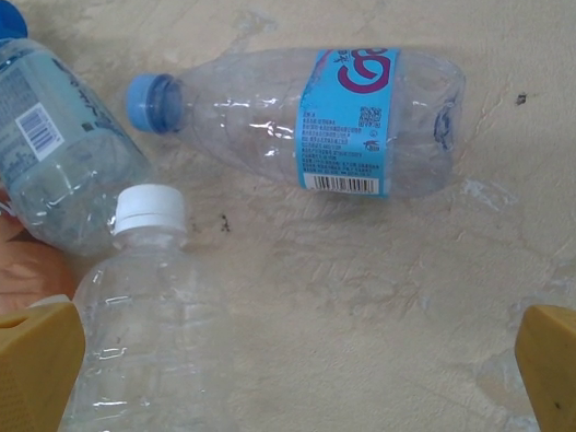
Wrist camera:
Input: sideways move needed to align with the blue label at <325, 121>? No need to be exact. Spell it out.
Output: right by one centimetre
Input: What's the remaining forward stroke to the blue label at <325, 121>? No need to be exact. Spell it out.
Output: ten centimetres
